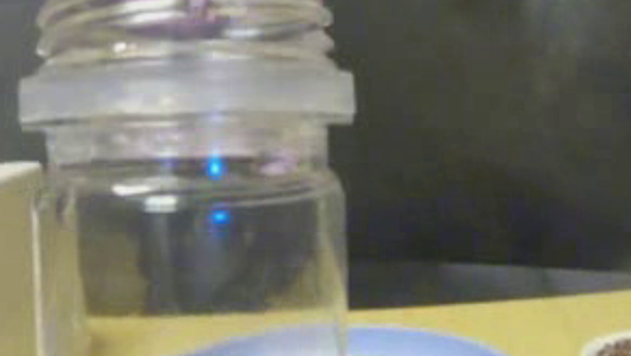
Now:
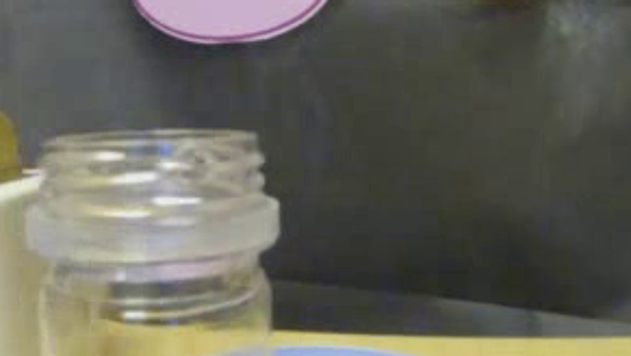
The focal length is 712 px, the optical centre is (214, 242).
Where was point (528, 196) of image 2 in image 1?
[528, 149]
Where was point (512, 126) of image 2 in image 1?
[504, 77]
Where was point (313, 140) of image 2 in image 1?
hidden
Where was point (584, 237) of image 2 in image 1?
[593, 188]
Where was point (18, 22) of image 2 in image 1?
out of view
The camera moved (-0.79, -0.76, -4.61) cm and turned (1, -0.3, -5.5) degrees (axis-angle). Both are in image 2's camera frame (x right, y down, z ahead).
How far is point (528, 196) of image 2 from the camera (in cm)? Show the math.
Same point in image 1: (528, 149)
Lens distortion: too large to triangulate
Depth by eye ≈ 65.1 cm
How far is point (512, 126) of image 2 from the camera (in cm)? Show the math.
Same point in image 1: (504, 77)
Lens distortion: too large to triangulate
Depth by eye ≈ 64.4 cm
